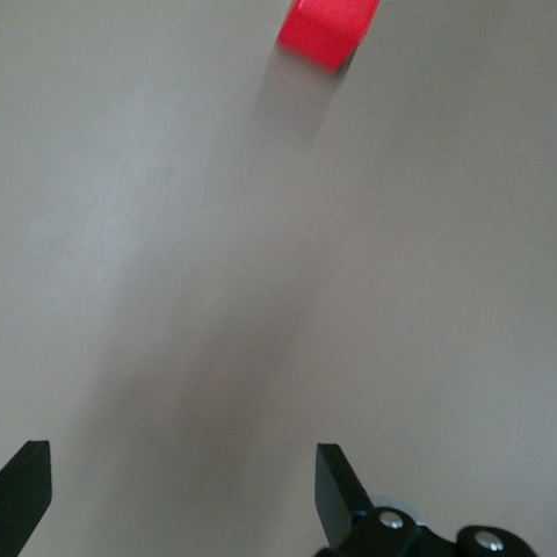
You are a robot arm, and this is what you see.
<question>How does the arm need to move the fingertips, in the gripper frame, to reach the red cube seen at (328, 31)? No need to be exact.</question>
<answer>You'd move 9 cm right, 21 cm up and 15 cm forward.</answer>
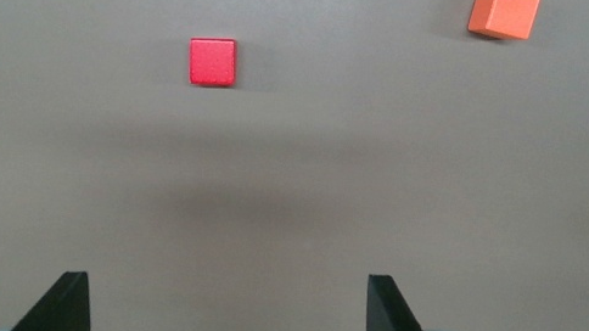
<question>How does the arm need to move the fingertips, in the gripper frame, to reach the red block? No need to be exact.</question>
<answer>You'd move 4 cm left, 8 cm up and 35 cm forward.</answer>
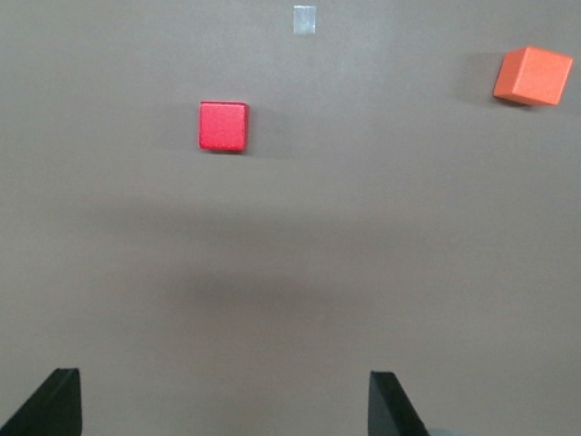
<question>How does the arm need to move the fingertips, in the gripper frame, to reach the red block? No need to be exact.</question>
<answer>You'd move 3 cm left, 10 cm up and 35 cm forward.</answer>
